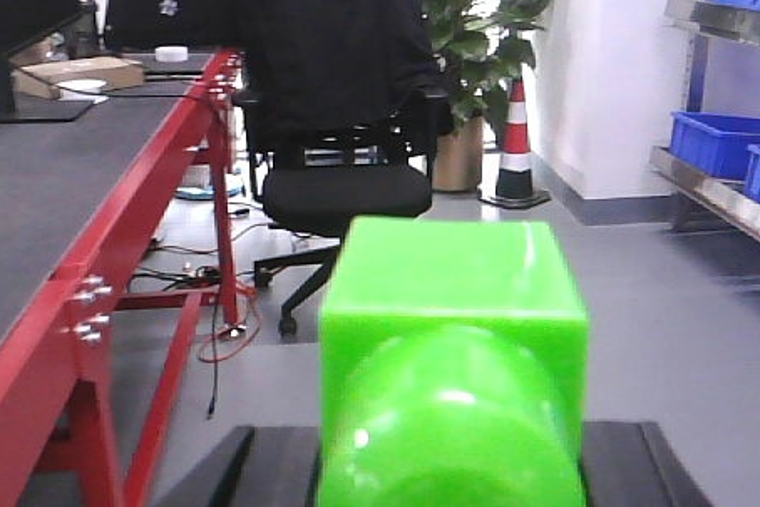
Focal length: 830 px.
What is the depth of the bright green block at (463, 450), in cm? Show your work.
True size ≈ 2.7 cm
Endpoints: (323, 448), (577, 453)
Size in the image = √((577 − 323)² + (453 − 448)²) = 254 px
Depth = focal length × true size ÷ size in the image = 830 × 2.7 ÷ 254 = 8.8 cm
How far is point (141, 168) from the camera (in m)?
1.324
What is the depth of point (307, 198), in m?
2.359
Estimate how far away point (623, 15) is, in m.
3.001
